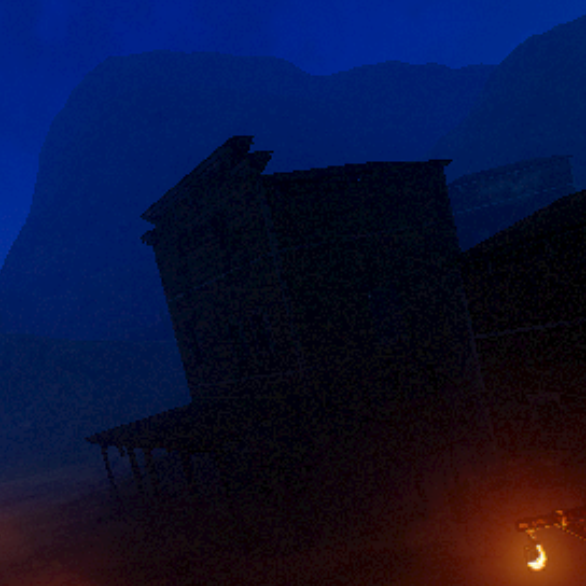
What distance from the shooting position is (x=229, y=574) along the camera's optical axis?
1874cm

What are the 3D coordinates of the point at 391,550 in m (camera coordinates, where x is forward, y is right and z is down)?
(17.87, 2.65, 7.03)

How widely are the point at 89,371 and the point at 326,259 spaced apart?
4612 centimetres

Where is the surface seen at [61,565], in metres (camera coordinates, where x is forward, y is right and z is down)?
(23.77, -8.63, 10.13)

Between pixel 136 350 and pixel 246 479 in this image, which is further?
pixel 136 350

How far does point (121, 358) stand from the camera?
2674 inches

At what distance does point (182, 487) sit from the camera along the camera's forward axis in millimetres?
28465

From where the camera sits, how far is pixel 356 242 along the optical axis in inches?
985

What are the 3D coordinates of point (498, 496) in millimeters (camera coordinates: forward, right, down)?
(15760, 4790, 4824)

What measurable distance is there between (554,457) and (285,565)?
25.3 ft

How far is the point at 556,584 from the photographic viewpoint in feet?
44.8

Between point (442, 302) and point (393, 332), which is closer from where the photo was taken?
point (442, 302)

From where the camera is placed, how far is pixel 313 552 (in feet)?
62.5

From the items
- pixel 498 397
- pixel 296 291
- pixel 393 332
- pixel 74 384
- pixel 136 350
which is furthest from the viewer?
pixel 136 350

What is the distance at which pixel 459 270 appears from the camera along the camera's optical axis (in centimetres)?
1929

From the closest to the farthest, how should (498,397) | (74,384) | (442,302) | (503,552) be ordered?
(503,552), (498,397), (442,302), (74,384)

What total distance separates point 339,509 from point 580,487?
32.2ft

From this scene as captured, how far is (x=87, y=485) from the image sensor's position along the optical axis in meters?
41.5

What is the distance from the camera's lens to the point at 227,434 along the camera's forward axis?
21.1 m

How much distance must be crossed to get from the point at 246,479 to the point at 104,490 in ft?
56.5

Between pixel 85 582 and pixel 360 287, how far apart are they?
13.7 metres

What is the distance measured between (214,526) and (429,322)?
11.0m
